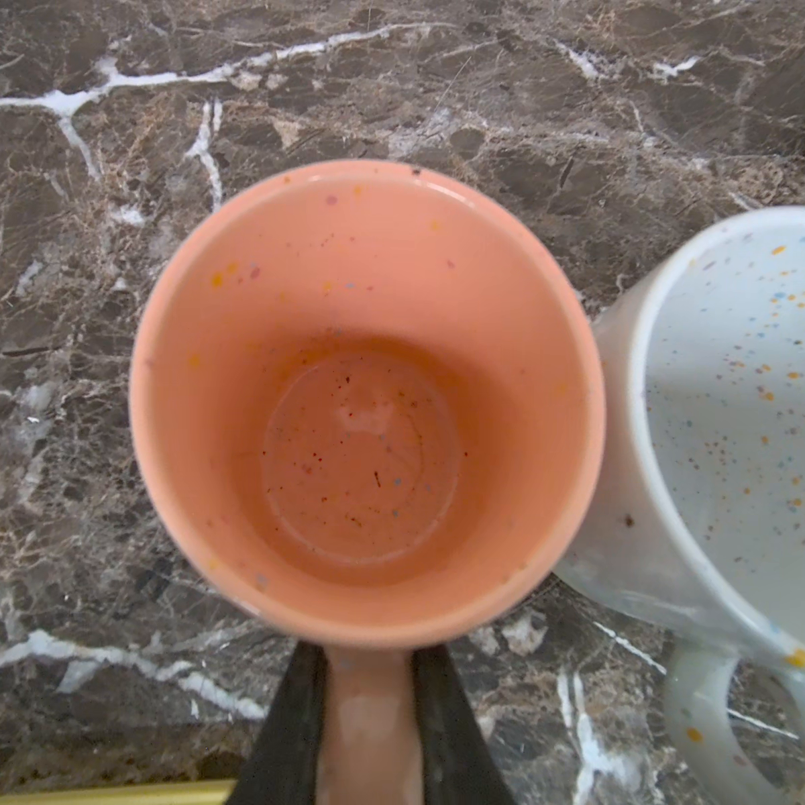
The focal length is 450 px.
How far to go forward till I'm level with the mug at (x=798, y=524), in m? Tell me briefly.
About 0.040 m along the axis.
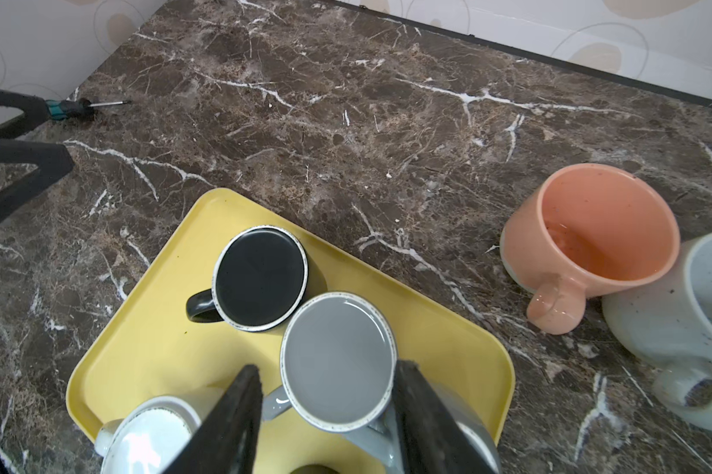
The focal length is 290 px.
How far to go forward till I'm level with the white mug at (x=657, y=324), in m? Tell me briefly.
About 0.089 m along the axis.
